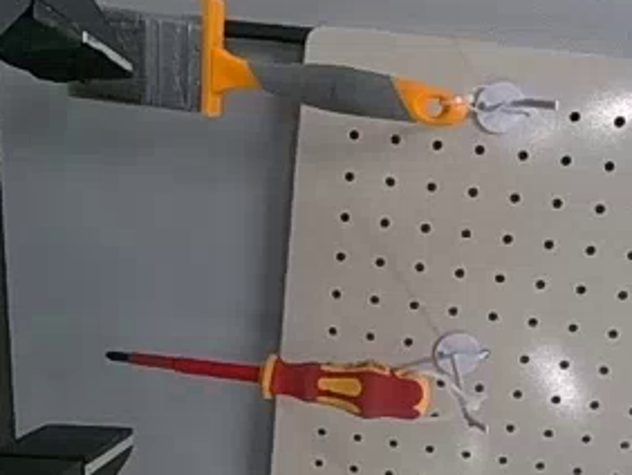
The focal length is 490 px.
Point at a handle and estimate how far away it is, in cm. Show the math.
Position in the image: (375, 390)
Opposite edges: (263, 384), (428, 392)
Size in the image = √((428 - 263)² + (392 - 384)²) = 165 px
Actual size ≈ 9.6 cm
Depth = focal length · actual size / size in the image = 490 · 9.6 / 165 = 28.5 cm
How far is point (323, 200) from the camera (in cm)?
34.8
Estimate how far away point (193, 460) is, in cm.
44.4
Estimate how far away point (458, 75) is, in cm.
32.0
